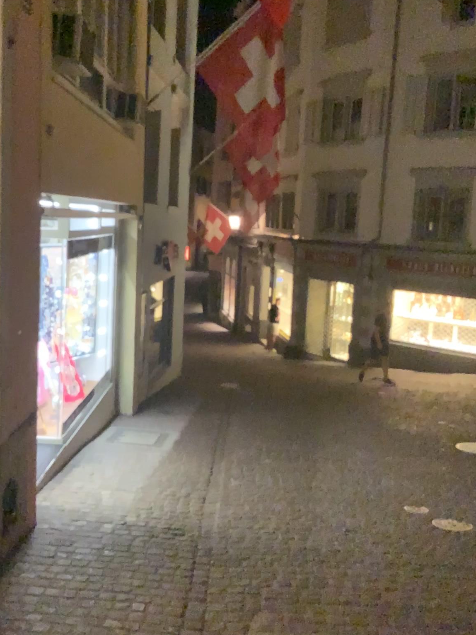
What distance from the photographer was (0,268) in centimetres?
388

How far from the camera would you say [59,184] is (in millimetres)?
4819

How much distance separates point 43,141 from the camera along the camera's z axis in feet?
14.6

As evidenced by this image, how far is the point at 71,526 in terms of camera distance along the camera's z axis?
4.66 metres

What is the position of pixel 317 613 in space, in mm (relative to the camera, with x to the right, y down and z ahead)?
(420, 1573, 3633)

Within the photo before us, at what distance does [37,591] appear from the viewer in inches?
144

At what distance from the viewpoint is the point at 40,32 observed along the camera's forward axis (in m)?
4.10

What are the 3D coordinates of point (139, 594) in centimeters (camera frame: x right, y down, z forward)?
(-54, 153, 374)

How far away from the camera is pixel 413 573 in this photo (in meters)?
4.20

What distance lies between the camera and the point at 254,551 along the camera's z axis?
4.43 meters

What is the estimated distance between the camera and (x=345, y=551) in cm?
448

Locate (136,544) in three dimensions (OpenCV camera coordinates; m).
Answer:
(-0.67, 1.49, 4.42)
